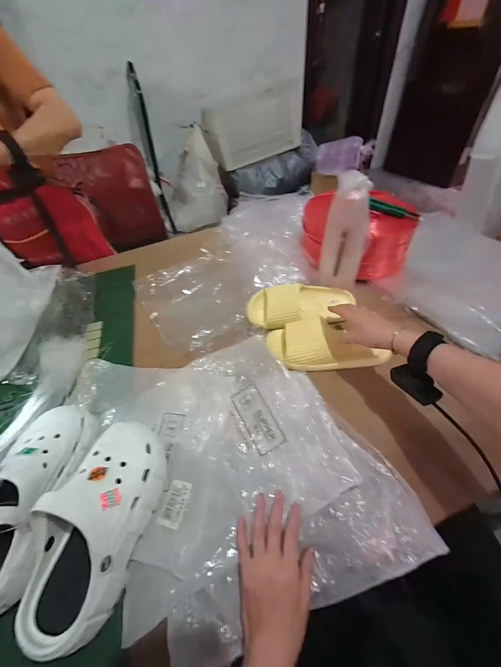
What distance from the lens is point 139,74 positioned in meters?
1.712

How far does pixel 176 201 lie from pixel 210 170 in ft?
1.338

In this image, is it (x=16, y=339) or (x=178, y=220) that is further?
(x=178, y=220)

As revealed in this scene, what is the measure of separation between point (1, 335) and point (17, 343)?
0.033 meters

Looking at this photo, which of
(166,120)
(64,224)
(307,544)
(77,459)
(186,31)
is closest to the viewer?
(307,544)

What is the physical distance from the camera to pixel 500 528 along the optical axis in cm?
75.6

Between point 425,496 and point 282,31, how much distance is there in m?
2.261

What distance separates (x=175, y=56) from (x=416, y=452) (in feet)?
7.762

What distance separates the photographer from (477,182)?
3.471ft

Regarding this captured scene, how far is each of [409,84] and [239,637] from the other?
9.605ft

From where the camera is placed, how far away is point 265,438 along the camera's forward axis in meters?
0.452

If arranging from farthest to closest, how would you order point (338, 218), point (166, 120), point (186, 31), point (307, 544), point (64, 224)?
point (166, 120) > point (186, 31) > point (64, 224) > point (338, 218) > point (307, 544)

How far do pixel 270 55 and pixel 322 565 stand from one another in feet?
7.667

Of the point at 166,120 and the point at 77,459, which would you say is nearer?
the point at 77,459

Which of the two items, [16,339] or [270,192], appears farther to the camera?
[270,192]

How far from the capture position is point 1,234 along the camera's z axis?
2.332 ft

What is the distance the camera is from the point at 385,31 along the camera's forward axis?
6.045ft

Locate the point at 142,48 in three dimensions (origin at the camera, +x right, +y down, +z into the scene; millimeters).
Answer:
(-648, -1714, 1604)

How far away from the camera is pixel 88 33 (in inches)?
59.91

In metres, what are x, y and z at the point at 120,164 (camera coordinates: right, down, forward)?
(-0.576, -0.750, 1.181)

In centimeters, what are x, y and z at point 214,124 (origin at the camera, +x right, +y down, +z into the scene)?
(-25.0, -144.3, 183.9)

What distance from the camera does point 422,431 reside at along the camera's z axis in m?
0.421

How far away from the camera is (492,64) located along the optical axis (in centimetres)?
157.5
